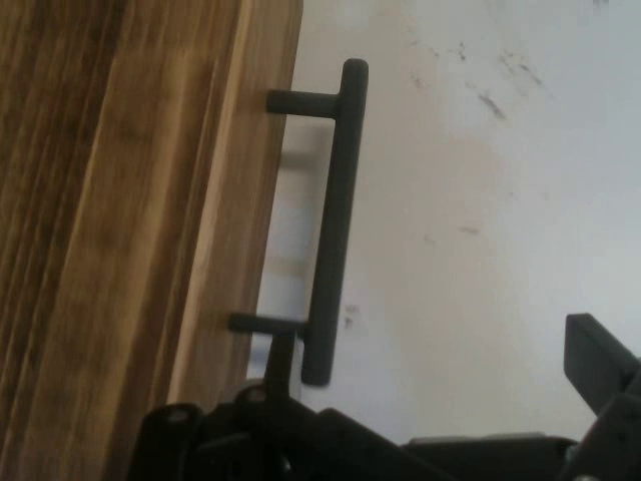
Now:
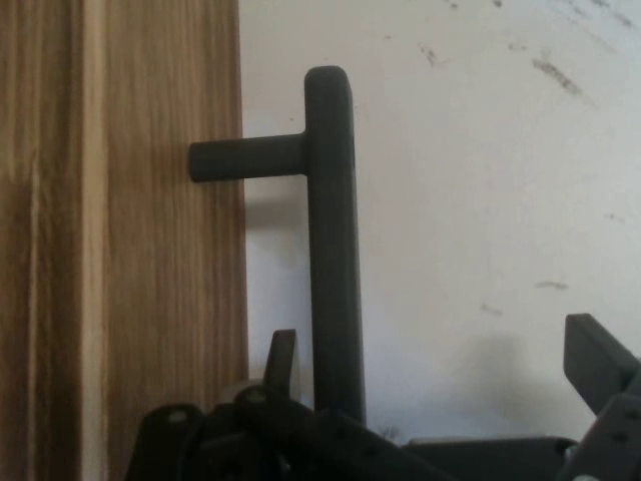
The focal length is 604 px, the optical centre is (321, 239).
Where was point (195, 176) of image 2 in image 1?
[269, 108]
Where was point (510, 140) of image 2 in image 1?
[457, 140]
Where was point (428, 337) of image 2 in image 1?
[387, 251]
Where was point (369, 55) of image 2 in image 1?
[377, 75]
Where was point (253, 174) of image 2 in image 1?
[303, 113]
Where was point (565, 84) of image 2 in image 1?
[496, 112]
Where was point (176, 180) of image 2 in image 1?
[260, 105]
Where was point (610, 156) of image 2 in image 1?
[516, 158]
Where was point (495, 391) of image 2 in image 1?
[424, 289]
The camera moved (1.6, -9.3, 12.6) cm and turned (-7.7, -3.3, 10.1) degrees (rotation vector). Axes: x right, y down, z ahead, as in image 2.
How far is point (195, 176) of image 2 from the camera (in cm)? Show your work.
Same point in image 1: (269, 108)
Lens distortion: small
Corrected for the turn = (269, 108) rotated by (7.7, 3.3, -10.1) degrees = (272, 30)
Disparity in y = 30 - 176 = -146 px
Pixels from centre = 30 - 239 = -209 px
Depth = (focal length * move down - pixels from centre * move ahead) / disparity = (604 * (-9.3) - (-209) * 12.6) / (-146) = (-5617.2 - (-2633.4)) / (-146) = -2983.8 / (-146) = 20.4 cm
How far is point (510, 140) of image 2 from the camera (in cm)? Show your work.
Same point in image 1: (457, 140)
Lens distortion: small
Corrected for the turn = (457, 140) rotated by (7.7, 3.3, -10.1) degrees = (471, 26)
Disparity in y = 26 - 140 = -114 px
Pixels from centre = 26 - 239 = -213 px
Depth = (focal length * move down - pixels from centre * move ahead) / disparity = (604 * (-9.3) - (-213) * 12.6) / (-114) = (-5617.2 - (-2683.8)) / (-114) = -2933.4 / (-114) = 25.7 cm
